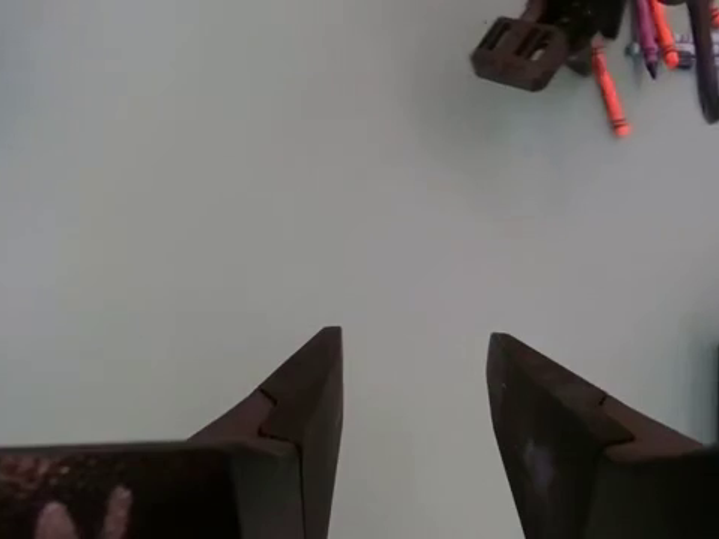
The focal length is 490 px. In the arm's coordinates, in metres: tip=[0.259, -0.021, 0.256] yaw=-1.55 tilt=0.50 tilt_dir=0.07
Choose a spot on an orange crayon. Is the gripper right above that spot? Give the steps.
Orange crayon: at (608, 89)
Where the gripper would land: (389, 344)
Gap right in the picture: about 0.172 m
Gap up in the picture: about 0.196 m
Picture right, in the arm's axes = (cos(yaw), sin(yaw)) = (cos(-1.55), sin(-1.55)) = (0.021, -1.000)
Picture up, in the arm's axes = (-sin(yaw), cos(yaw)) = (1.000, 0.021)
Move = gap right * picture right + gap up * picture up = 0.172 * (0.021, -1.000) + 0.196 * (1.000, 0.021) = (0.200, -0.168) m
New position = tip + move = (0.259, -0.021) + (0.200, -0.168) = (0.459, -0.189) m
Length of the move = sqrt(0.200^2 + (-0.168)^2) = 0.261 m
Lined up (within 0.02 m)? 0.261 >= 0.02, so no
